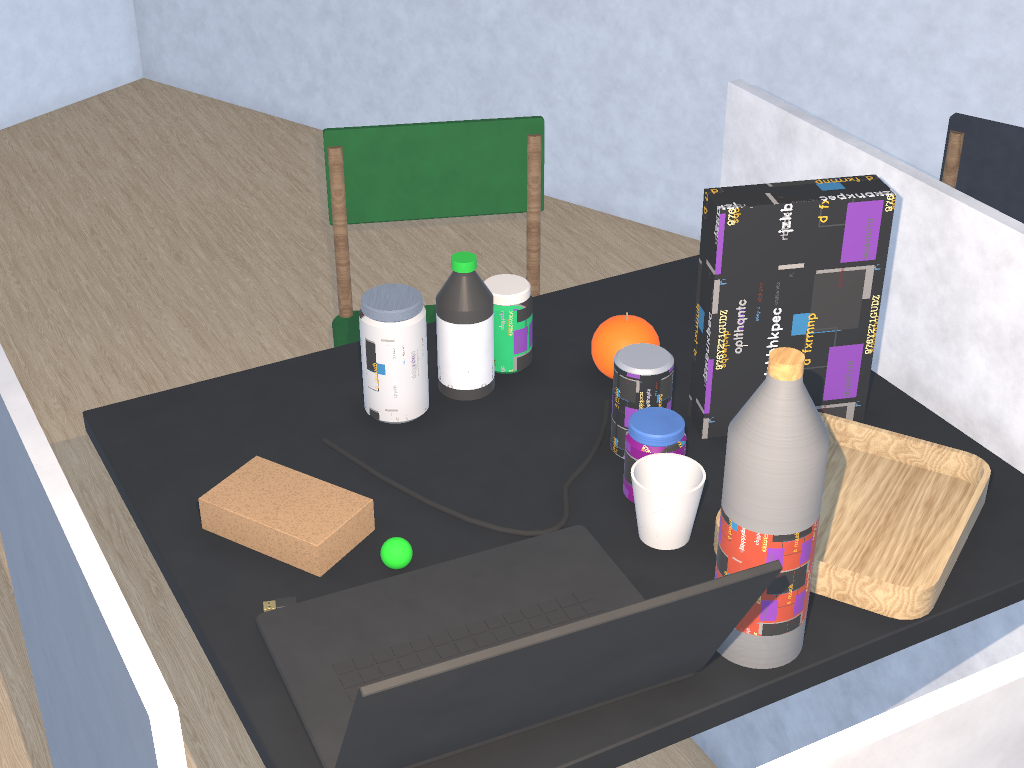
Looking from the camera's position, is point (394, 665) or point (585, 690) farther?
point (394, 665)

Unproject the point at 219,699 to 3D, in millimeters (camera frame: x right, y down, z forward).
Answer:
(-530, 572, 2680)

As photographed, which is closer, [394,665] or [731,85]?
[394,665]

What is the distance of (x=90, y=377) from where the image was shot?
11.976 feet

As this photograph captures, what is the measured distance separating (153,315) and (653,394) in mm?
2566

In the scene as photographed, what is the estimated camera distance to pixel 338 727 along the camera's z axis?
1.294 meters

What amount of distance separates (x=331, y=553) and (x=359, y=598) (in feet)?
0.239

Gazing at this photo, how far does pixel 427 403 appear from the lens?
1.749 metres

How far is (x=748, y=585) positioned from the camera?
1189 mm

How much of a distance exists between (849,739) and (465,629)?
44.6 centimetres

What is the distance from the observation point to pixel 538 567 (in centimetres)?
148.6

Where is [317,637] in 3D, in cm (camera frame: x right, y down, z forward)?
(-18.4, 23.9, 139.6)

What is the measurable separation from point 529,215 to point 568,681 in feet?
5.820

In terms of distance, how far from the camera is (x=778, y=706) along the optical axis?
230.6 cm

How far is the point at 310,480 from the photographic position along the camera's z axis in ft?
5.140

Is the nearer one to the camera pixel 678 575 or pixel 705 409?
pixel 678 575

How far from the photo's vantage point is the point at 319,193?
4.600 metres
